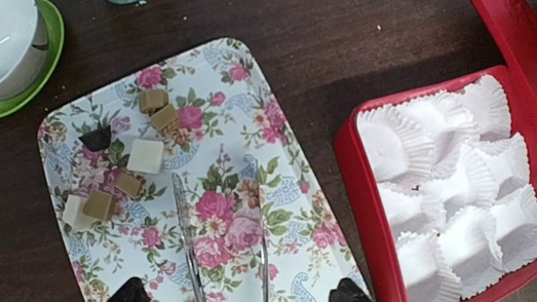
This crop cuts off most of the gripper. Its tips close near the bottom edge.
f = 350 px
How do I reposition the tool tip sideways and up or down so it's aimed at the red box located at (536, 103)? Right by 10.1 inches, up by 0.3 inches.
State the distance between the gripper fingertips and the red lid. 17.2 inches.
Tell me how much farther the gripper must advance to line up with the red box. 5.8 inches.
